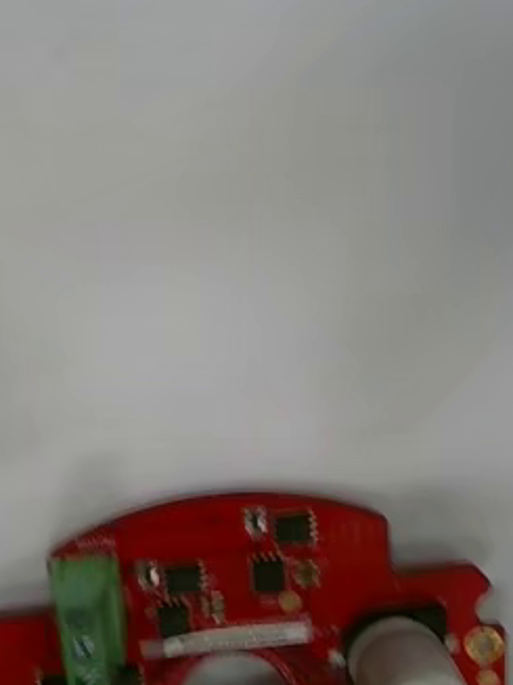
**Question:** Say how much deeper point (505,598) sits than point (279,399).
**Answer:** 2.1 cm

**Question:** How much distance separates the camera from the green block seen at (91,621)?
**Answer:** 12.0 cm

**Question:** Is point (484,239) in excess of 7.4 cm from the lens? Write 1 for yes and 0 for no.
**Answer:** 1

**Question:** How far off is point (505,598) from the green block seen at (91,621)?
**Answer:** 7.1 cm

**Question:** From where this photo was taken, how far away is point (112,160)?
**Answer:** 10.6 cm

